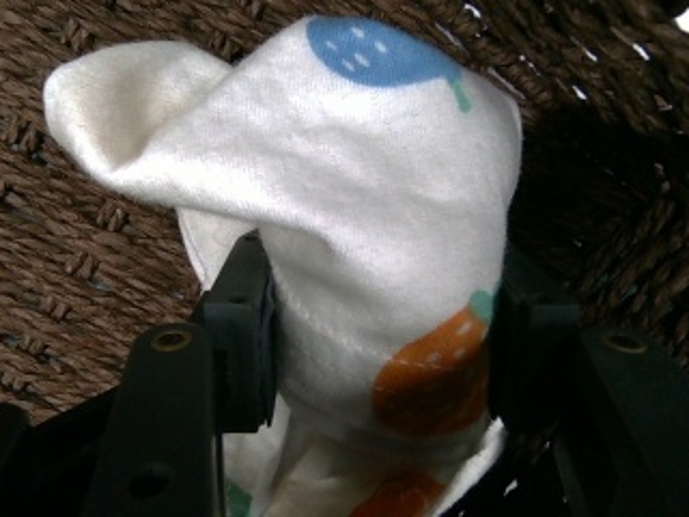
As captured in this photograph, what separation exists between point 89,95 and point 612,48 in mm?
89

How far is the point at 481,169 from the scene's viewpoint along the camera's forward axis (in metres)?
0.079

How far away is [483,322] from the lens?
82 millimetres

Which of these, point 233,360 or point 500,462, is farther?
point 500,462

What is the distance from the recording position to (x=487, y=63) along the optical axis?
4.50 inches

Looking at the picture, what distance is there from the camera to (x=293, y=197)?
76mm

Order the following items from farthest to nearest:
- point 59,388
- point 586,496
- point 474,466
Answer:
point 59,388
point 474,466
point 586,496

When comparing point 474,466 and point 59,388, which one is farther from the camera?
point 59,388

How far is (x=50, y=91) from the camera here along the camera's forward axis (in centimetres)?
7.5

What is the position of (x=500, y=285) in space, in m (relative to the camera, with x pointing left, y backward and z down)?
(-0.028, -0.085, 0.005)

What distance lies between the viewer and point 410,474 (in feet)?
0.290

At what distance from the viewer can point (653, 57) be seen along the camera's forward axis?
0.077 metres

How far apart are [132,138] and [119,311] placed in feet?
0.177

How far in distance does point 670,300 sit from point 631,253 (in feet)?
0.063

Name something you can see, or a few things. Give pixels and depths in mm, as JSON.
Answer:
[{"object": "white cloth", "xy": [354, 205], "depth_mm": 77}]

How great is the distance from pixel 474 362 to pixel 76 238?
0.304ft

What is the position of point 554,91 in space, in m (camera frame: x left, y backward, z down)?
(-0.051, -0.114, -0.041)

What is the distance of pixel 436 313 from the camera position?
0.078 meters
